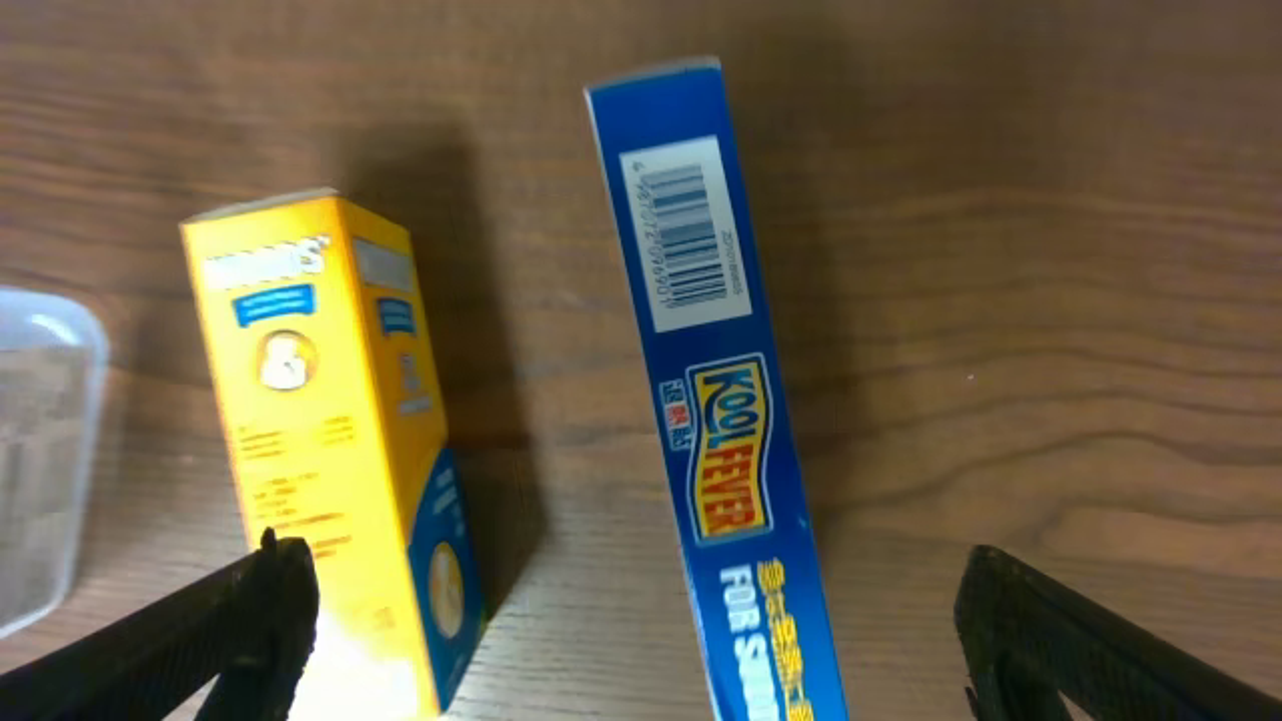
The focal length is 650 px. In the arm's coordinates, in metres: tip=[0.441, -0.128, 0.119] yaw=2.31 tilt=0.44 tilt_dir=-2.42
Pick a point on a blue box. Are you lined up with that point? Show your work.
Blue box: pixel (662, 113)
Going straight down, the gripper lands at: (633, 463)
Error right in the picture ≈ 0.005 m
Error up in the picture ≈ 0.081 m
Picture right, in the arm's axes = (cos(yaw), sin(yaw)) = (cos(2.31), sin(2.31)) = (-0.674, 0.739)
Picture up, in the arm's axes = (-sin(yaw), cos(yaw)) = (-0.739, -0.674)
Move = error right × picture right + error up × picture up = 0.005 × (-0.674, 0.739) + 0.081 × (-0.739, -0.674) = (-0.063, -0.051) m
Target = tip + move = (0.441, -0.128) + (-0.063, -0.051) = (0.378, -0.179) m
Length of the move = √((-0.063)² + (-0.051)²) = 0.081 m
Lined up (within 0.02 m)? 0.081 ≥ 0.02, so no
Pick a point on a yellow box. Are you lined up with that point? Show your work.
Yellow box: pixel (301, 263)
Going straight down, the gripper lands at: (633, 463)
Error right in the picture ≈ -0.086 m
Error up in the picture ≈ 0.060 m
Picture right, in the arm's axes = (cos(yaw), sin(yaw)) = (cos(2.31), sin(2.31)) = (-0.674, 0.739)
Picture up, in the arm's axes = (-sin(yaw), cos(yaw)) = (-0.739, -0.674)
Move = error right × picture right + error up × picture up = -0.086 × (-0.674, 0.739) + 0.060 × (-0.739, -0.674) = (0.014, -0.104) m
Target = tip + move = (0.441, -0.128) + (0.014, -0.104) = (0.455, -0.232) m
Length of the move = √(0.014² + (-0.104)²) = 0.105 m
Lined up (within 0.02 m)? 0.105 ≥ 0.02, so no
